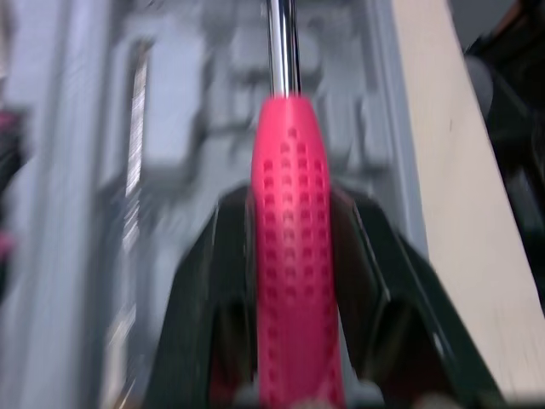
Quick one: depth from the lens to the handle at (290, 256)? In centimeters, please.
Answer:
7.9 cm
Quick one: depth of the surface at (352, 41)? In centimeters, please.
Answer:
13.7 cm
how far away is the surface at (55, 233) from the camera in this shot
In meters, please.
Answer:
0.096 m
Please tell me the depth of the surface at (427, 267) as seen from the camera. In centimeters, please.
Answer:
6.2 cm
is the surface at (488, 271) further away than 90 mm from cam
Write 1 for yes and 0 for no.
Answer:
1
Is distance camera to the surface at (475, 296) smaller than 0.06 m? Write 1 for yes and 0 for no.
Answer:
0
